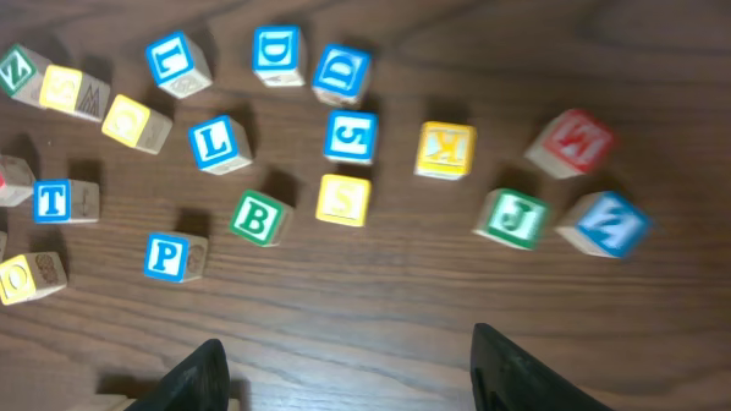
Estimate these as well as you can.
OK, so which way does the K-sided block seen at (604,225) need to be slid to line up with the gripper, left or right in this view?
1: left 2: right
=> 1
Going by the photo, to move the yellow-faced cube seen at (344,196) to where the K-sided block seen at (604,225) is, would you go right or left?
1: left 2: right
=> 2
